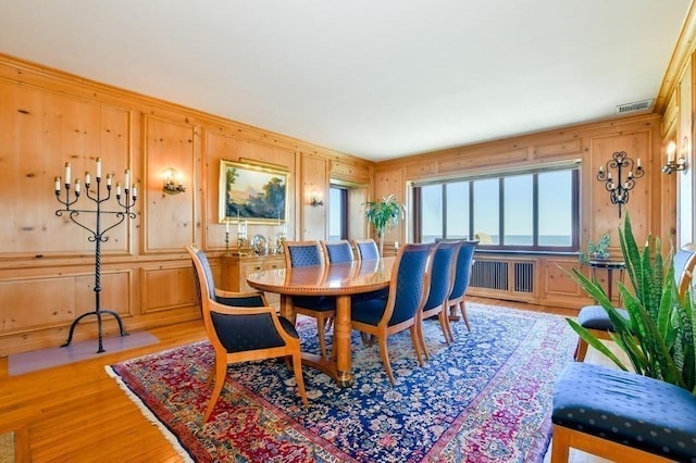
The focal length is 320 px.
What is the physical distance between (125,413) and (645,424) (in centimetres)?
248

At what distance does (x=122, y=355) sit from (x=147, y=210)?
5.33ft

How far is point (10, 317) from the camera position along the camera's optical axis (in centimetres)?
288

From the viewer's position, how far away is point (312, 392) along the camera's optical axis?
212 cm

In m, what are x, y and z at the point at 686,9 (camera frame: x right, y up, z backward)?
(2.28, 1.50, -2.18)

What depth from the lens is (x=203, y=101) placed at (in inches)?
148

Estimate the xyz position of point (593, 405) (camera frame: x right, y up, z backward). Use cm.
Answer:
(85, -61, -112)

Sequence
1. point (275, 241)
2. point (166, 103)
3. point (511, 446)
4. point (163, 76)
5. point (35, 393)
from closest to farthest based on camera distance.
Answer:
point (511, 446), point (35, 393), point (163, 76), point (166, 103), point (275, 241)

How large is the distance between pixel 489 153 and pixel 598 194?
5.30 feet

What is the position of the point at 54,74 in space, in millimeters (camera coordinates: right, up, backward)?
(-2774, 1488, -3055)

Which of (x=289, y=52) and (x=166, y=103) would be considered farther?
(x=166, y=103)

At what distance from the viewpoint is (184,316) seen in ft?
13.0

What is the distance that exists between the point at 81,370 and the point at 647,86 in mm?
5896

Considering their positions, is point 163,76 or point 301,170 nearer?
point 163,76

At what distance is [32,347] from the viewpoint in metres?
2.96

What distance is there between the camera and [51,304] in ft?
10.1

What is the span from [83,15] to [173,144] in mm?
1739

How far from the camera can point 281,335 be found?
6.30 ft

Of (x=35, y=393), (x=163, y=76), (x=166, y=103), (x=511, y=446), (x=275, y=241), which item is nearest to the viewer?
(x=511, y=446)

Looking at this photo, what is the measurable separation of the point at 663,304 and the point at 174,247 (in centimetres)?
429

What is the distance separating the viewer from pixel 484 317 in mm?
4012

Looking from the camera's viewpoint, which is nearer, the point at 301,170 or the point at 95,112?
the point at 95,112

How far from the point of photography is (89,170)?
10.8ft
